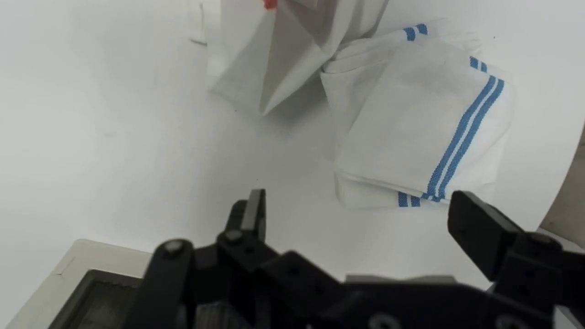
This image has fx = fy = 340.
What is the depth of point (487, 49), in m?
0.381
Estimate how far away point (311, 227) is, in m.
0.473
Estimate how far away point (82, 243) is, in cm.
45.6
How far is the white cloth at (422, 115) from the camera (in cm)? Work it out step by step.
Real size ≈ 18.6 cm
Opposite edges: (336, 128), (512, 103)
Size in pixels = sqrt((512 - 336)^2 + (128 - 103)^2) = 178 px
Depth = focal length * real size / size in pixels = 340 * 18.6 / 178 = 35.5 cm
